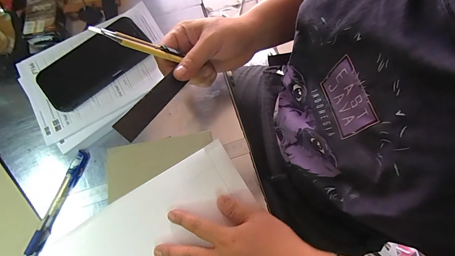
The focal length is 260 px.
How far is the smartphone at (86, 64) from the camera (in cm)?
39.9
